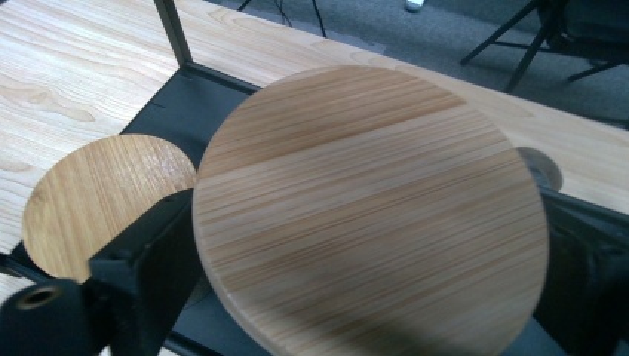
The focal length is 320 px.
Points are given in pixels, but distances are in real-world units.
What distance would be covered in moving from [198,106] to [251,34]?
0.13 meters

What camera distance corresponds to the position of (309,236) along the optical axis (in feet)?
0.21

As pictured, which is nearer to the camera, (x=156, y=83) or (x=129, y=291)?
(x=129, y=291)

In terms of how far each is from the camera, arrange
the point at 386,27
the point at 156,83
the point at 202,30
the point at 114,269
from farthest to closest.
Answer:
the point at 386,27
the point at 202,30
the point at 156,83
the point at 114,269

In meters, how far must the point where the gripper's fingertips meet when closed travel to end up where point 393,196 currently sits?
0.04

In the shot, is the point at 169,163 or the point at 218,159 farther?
the point at 169,163

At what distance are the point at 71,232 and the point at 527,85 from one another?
154.7 cm

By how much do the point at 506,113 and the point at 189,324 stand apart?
0.34 m

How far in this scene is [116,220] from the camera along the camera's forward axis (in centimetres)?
13.1

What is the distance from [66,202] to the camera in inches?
5.22

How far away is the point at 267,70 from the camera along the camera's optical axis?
0.33 m

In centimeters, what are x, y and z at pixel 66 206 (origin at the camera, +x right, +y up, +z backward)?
(-10.2, -1.2, -13.2)

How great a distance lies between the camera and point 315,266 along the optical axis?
62 mm

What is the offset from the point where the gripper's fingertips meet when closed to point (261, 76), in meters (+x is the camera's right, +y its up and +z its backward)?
(-0.062, 0.110, -0.216)

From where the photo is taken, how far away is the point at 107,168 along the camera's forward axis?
14.2 centimetres

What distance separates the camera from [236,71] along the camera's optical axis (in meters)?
0.33

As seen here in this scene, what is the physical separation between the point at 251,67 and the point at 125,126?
0.13 metres

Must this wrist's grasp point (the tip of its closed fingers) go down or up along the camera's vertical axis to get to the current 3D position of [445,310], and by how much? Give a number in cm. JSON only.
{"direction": "down", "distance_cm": 1.8}

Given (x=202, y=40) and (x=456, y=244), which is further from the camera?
(x=202, y=40)

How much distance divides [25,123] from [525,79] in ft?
5.09

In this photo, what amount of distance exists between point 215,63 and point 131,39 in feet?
0.31

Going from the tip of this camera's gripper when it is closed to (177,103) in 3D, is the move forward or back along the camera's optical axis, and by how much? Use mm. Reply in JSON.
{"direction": "forward", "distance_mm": 171}

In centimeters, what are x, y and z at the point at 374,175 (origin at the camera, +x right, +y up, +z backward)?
(1.3, 0.0, -7.1)

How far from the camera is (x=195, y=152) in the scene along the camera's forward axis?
0.26 meters

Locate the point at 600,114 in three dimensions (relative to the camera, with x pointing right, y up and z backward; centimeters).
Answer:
(109.3, 24.1, -122.5)

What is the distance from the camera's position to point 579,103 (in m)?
1.25

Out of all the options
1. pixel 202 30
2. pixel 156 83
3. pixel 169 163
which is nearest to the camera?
pixel 169 163
